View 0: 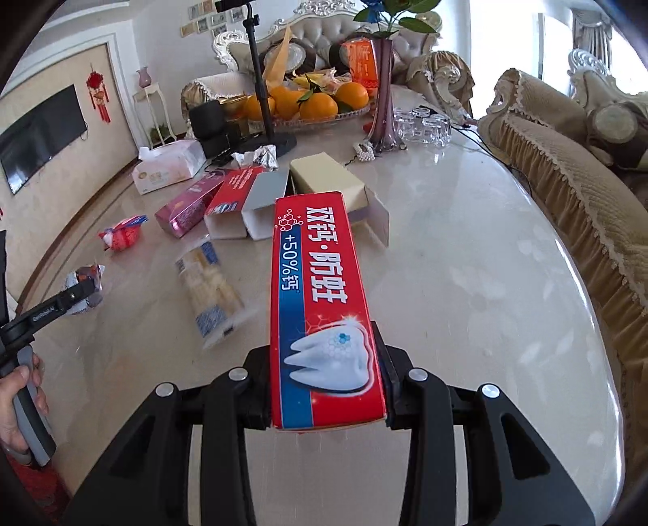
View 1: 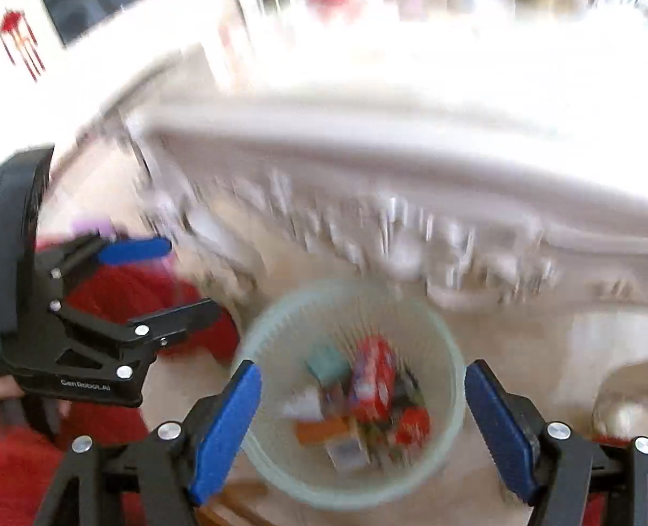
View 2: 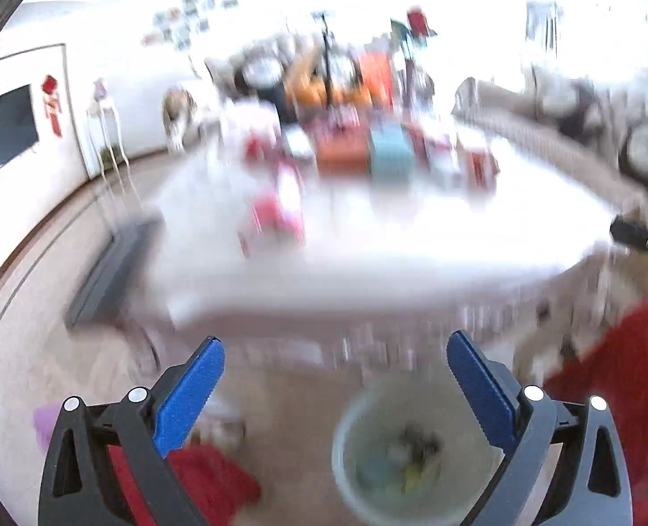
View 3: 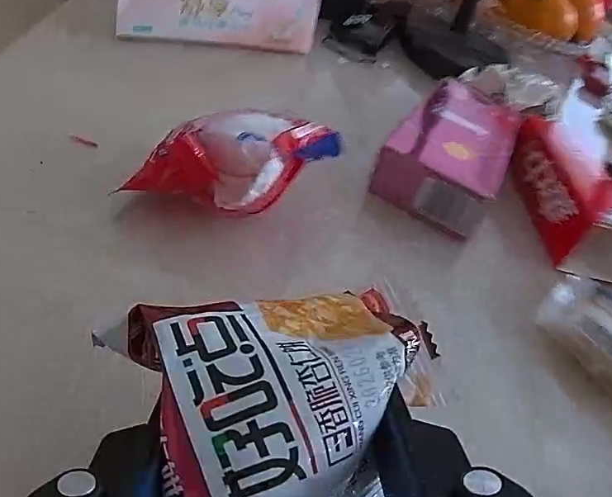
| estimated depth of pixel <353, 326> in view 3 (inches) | 4.3 |
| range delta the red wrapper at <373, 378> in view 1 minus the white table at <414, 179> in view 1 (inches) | 8.9 |
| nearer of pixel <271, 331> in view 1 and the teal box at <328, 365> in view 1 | pixel <271, 331> in view 1 |
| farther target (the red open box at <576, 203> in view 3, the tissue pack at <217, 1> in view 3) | tissue pack |
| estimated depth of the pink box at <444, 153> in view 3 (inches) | 9.2 |
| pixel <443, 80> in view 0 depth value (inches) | 34.2 |
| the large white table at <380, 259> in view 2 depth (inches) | 8.1 |
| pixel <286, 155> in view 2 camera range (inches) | 16.3 |
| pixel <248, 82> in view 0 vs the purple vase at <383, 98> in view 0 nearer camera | purple vase at <383, 98> in view 0 |
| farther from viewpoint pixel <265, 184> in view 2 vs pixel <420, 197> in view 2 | pixel <265, 184> in view 2 |
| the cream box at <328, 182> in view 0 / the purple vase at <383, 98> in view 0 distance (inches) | 9.1 |
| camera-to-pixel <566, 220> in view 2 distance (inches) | 9.9 |
